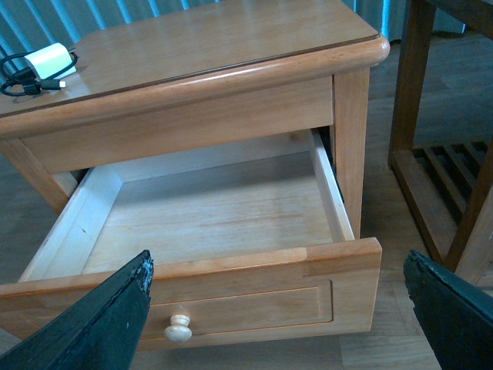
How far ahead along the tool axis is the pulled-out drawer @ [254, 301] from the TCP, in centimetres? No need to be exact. 11 cm
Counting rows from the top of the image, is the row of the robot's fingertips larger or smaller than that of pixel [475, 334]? smaller
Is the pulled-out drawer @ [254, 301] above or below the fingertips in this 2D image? below
